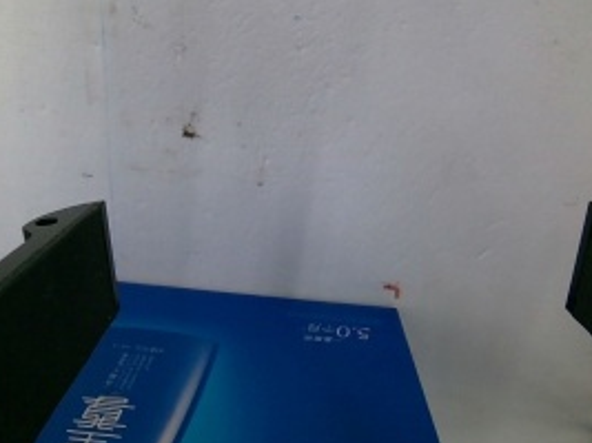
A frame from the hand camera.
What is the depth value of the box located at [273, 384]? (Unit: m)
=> 0.199
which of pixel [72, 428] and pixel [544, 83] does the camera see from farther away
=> pixel [544, 83]
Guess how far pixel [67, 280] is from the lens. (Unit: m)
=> 0.083
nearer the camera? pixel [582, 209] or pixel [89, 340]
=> pixel [89, 340]
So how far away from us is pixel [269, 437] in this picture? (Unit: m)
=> 0.172
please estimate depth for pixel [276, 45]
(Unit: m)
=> 0.221
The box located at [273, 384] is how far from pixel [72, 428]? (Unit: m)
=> 0.075
